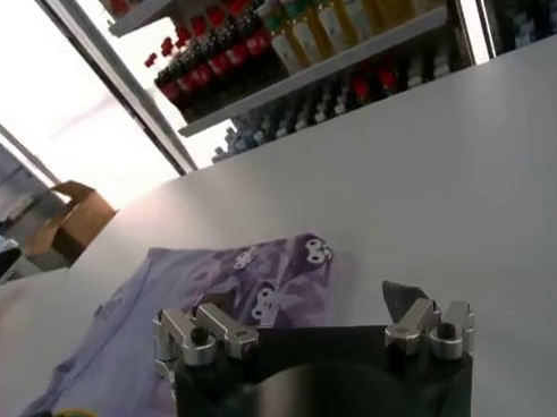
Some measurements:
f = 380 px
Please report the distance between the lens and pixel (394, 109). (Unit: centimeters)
I'd estimate 44.3cm.
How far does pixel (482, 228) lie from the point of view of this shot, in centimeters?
Roughly 25.6cm from the viewpoint.
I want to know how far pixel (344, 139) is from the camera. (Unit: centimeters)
About 45.8cm.
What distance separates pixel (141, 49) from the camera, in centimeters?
Depth: 189.0cm.
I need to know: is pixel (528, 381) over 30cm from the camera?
Nope.
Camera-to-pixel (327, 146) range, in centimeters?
Depth: 47.0cm.
